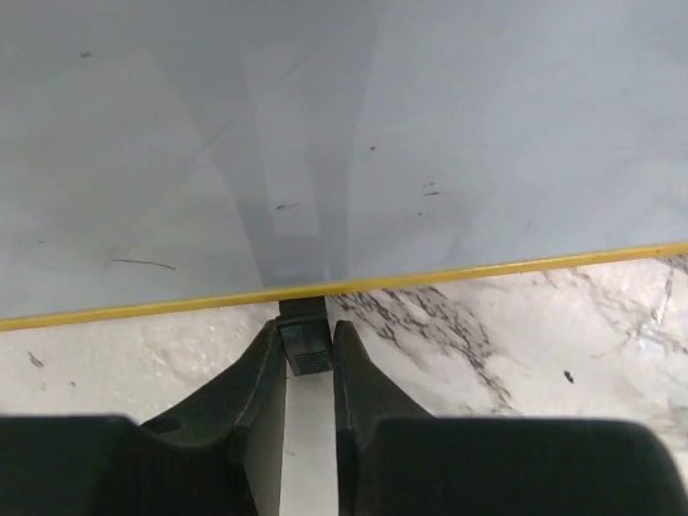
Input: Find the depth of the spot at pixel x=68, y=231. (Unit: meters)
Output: 0.153 meters
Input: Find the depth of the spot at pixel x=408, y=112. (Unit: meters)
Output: 0.145 meters
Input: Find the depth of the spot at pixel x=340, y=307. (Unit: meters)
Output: 0.160 meters
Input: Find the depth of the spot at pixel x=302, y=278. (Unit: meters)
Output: 0.160 meters
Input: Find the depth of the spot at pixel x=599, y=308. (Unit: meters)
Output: 0.158 meters
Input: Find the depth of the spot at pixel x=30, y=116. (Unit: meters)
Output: 0.148 meters
